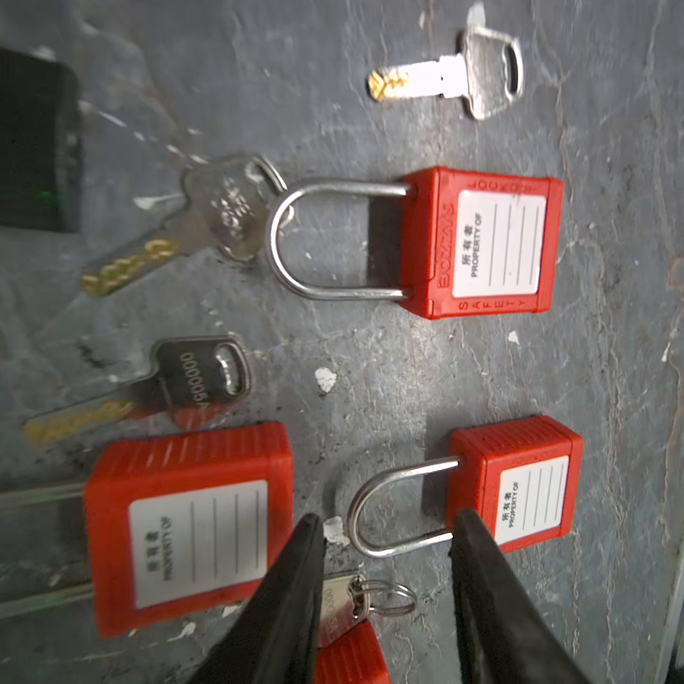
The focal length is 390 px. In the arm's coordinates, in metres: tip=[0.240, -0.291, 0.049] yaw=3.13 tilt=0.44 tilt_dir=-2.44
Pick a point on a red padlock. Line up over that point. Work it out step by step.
Red padlock: at (350, 657)
Spot straight below the gripper: (345, 458)
Error right in the image ≈ -0.001 m
Error up in the image ≈ -0.065 m
Image right, in the arm's axes = (cos(yaw), sin(yaw)) = (cos(3.13), sin(3.13)) = (-1.000, 0.012)
Image up, in the arm's axes = (-sin(yaw), cos(yaw)) = (-0.012, -1.000)
Move = error right × image right + error up × image up = -0.001 × (-1.000, 0.012) + (-0.065) × (-0.012, -1.000) = (0.002, 0.065) m
Goal = tip + move = (0.240, -0.291) + (0.002, 0.065) = (0.242, -0.226) m
Distance to move = √(0.002² + 0.065²) = 0.065 m
Lined up to begin with (within 0.02 m)? 0.065 ≥ 0.02, so no
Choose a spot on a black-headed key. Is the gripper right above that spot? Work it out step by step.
Black-headed key: at (188, 379)
Spot straight below the gripper: (345, 458)
Error right in the image ≈ -0.043 m
Error up in the image ≈ 0.032 m
Image right, in the arm's axes = (cos(yaw), sin(yaw)) = (cos(3.13), sin(3.13)) = (-1.000, 0.012)
Image up, in the arm's axes = (-sin(yaw), cos(yaw)) = (-0.012, -1.000)
Move = error right × image right + error up × image up = -0.043 × (-1.000, 0.012) + 0.032 × (-0.012, -1.000) = (0.043, -0.033) m
Goal = tip + move = (0.240, -0.291) + (0.043, -0.033) = (0.283, -0.324) m
Distance to move = √(0.043² + (-0.033)²) = 0.054 m
Lined up (within 0.02 m)? 0.054 ≥ 0.02, so no
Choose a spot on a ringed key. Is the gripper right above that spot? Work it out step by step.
Ringed key: at (350, 597)
Spot straight below the gripper: (345, 458)
Error right in the image ≈ 0.002 m
Error up in the image ≈ -0.051 m
Image right, in the arm's axes = (cos(yaw), sin(yaw)) = (cos(3.13), sin(3.13)) = (-1.000, 0.012)
Image up, in the arm's axes = (-sin(yaw), cos(yaw)) = (-0.012, -1.000)
Move = error right × image right + error up × image up = 0.002 × (-1.000, 0.012) + (-0.051) × (-0.012, -1.000) = (-0.001, 0.051) m
Goal = tip + move = (0.240, -0.291) + (-0.001, 0.051) = (0.239, -0.240) m
Distance to move = √((-0.001)² + 0.051²) = 0.051 m
Lined up (within 0.02 m)? 0.051 ≥ 0.02, so no
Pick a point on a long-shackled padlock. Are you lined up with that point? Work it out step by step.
Long-shackled padlock: at (193, 530)
Spot straight below the gripper: (345, 458)
Error right in the image ≈ -0.043 m
Error up in the image ≈ 0.002 m
Image right, in the arm's axes = (cos(yaw), sin(yaw)) = (cos(3.13), sin(3.13)) = (-1.000, 0.012)
Image up, in the arm's axes = (-sin(yaw), cos(yaw)) = (-0.012, -1.000)
Move = error right × image right + error up × image up = -0.043 × (-1.000, 0.012) + 0.002 × (-0.012, -1.000) = (0.043, -0.003) m
Goal = tip + move = (0.240, -0.291) + (0.043, -0.003) = (0.283, -0.294) m
Distance to move = √(0.043² + (-0.003)²) = 0.043 m
Lined up (within 0.02 m)? 0.043 ≥ 0.02, so no
